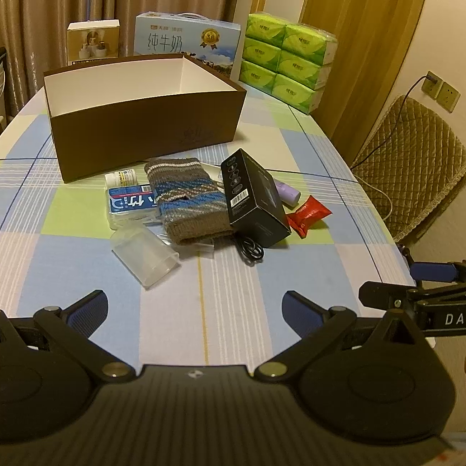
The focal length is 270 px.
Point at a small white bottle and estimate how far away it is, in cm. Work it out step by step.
Position in the image: (120, 177)
Edge pixels: (105, 180), (136, 176)
Apparent span = √((136 - 105)² + (180 - 176)²) = 31 px
Real span ≈ 4.7 cm
Distance from the camera = focal length · real span / apparent span = 270 · 4.7 / 31 = 40.9 cm
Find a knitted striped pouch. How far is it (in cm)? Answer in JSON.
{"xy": [188, 201], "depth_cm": 33.1}
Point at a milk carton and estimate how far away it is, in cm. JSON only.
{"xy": [188, 39], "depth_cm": 55.8}
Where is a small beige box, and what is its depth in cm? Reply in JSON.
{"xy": [93, 39], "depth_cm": 49.8}
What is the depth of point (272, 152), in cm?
52.6
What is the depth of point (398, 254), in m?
0.393
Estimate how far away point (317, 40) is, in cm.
51.3
